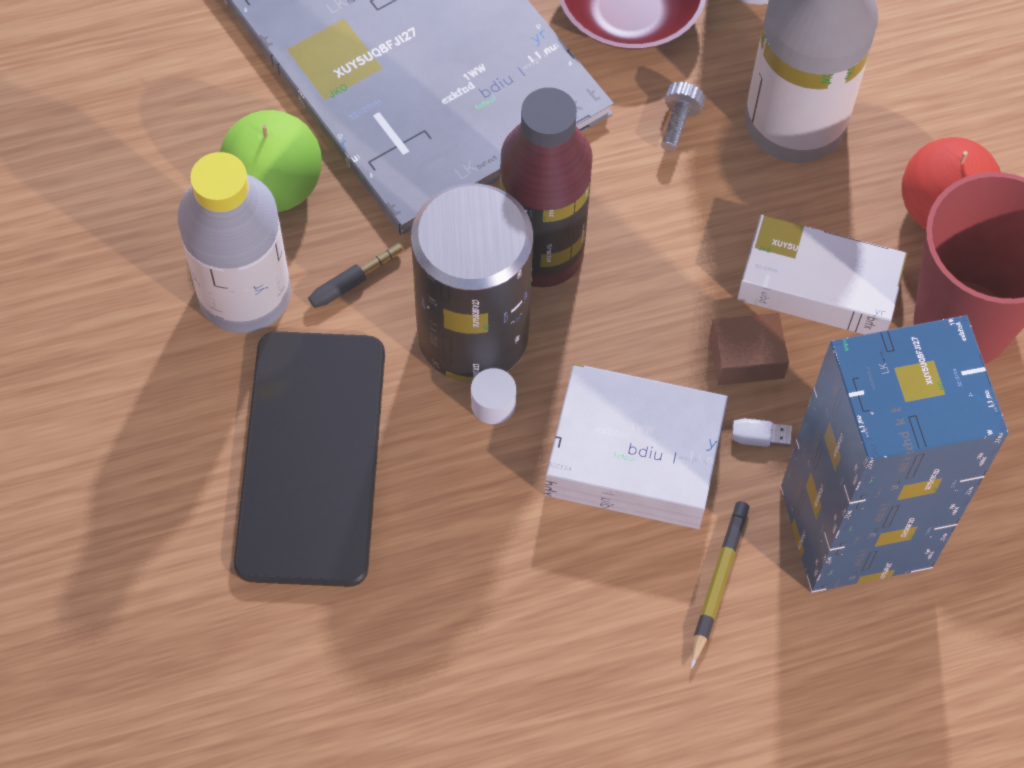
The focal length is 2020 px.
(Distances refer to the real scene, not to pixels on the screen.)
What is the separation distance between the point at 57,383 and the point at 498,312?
27.1cm

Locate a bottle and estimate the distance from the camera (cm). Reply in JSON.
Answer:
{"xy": [550, 182], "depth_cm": 111.2}

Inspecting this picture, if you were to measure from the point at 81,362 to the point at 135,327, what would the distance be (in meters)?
0.038

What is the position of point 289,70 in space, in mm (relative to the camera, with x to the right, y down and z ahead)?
(-139, -196, 1264)

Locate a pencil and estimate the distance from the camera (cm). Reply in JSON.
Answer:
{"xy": [719, 578], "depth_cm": 112.5}

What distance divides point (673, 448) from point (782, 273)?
5.29 inches

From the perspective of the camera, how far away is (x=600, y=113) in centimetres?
126.2

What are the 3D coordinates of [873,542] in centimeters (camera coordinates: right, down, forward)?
(19.2, 8.4, 107.5)

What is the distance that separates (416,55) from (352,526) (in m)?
0.318

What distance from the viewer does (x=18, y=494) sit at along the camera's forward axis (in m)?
1.150

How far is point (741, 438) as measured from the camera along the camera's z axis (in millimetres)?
1163

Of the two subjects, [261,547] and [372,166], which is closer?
[261,547]

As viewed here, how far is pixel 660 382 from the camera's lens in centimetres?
115.3

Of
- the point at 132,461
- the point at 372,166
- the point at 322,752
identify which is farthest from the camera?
the point at 372,166

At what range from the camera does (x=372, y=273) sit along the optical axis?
1.216 meters

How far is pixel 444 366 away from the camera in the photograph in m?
1.171

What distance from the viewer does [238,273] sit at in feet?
3.716

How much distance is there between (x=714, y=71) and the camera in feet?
4.209

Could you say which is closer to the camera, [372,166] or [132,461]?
[132,461]
